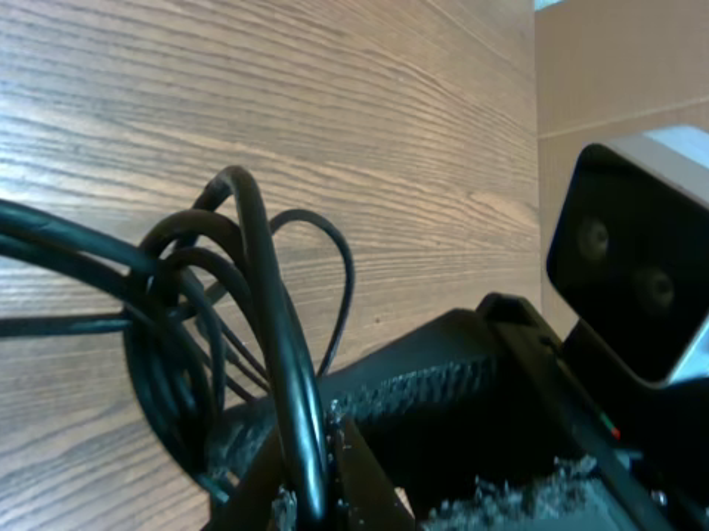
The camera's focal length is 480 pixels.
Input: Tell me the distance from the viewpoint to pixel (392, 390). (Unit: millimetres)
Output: 125 mm
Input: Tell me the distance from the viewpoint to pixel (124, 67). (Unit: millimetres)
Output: 272 mm
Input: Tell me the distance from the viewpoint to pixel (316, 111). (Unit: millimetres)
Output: 400 mm
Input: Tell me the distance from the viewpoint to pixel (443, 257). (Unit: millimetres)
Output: 563 mm
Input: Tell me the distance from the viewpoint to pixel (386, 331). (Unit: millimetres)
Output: 472 mm
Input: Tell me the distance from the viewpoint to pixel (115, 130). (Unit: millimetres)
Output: 268 mm
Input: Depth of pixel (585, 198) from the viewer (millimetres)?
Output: 112 mm
